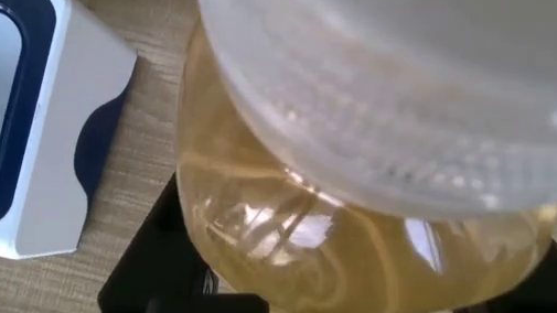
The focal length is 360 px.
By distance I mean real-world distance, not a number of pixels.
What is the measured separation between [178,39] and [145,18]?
0.019 meters

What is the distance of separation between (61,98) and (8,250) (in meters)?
0.055

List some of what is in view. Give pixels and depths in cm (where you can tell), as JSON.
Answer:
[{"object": "scanner", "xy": [12, 141], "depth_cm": 12.1}, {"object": "bottle", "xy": [355, 240]}]

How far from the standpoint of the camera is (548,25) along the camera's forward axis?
16.0 cm

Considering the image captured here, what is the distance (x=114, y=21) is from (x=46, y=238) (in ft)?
0.340

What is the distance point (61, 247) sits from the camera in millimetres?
160

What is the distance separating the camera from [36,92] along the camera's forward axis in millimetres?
122

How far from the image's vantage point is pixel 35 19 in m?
0.116

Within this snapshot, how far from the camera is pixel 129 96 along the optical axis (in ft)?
0.587

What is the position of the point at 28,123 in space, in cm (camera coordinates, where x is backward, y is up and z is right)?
(-12.3, 1.1, -8.4)

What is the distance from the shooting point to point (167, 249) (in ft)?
0.264

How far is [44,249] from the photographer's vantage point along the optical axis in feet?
0.483

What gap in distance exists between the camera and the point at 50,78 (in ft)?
0.407

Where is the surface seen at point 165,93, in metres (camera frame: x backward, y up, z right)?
(-0.180, 0.032, -0.056)

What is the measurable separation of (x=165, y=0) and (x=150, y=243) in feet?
0.453
